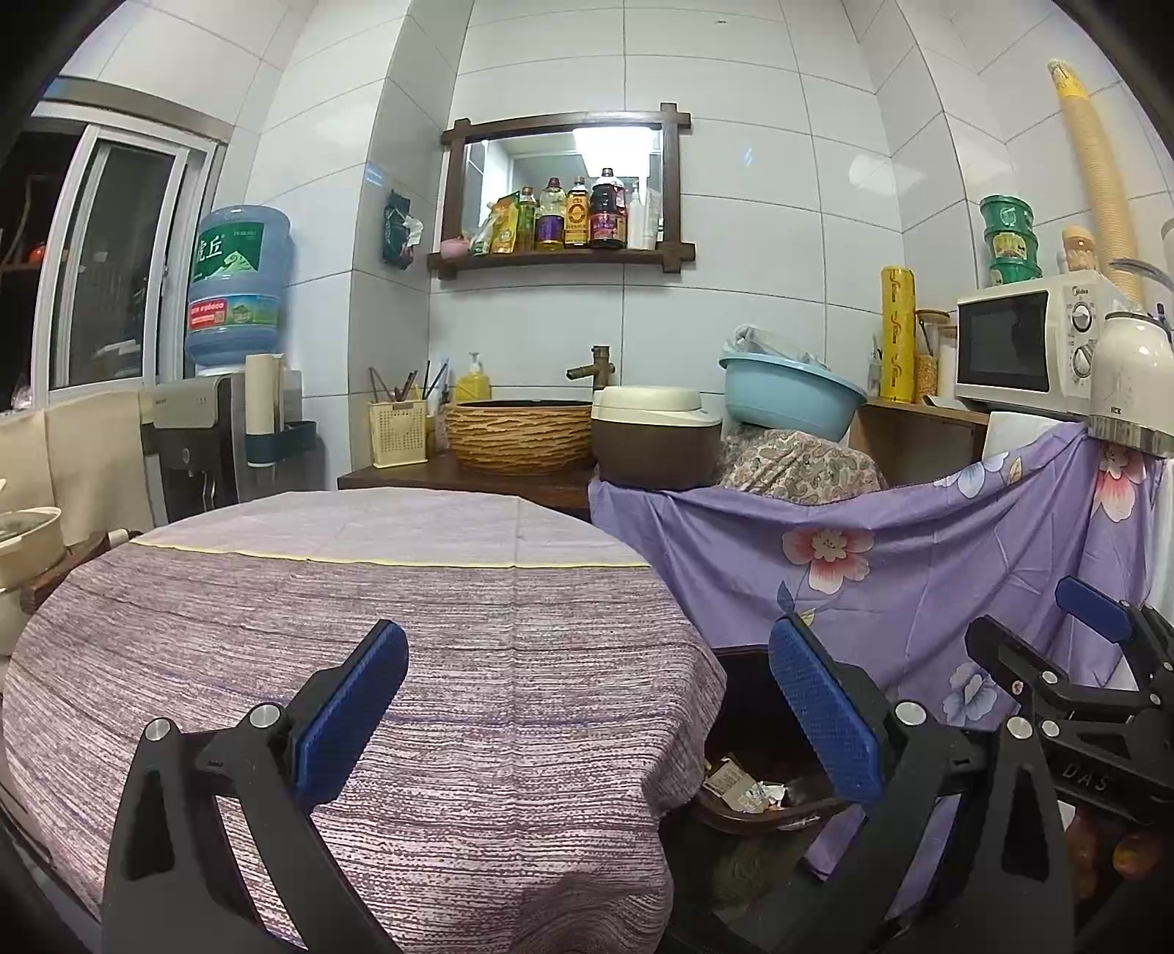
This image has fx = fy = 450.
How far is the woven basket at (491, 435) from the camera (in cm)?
90.0
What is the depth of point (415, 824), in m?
0.17
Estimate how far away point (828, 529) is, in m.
0.62
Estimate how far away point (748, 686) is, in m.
0.60
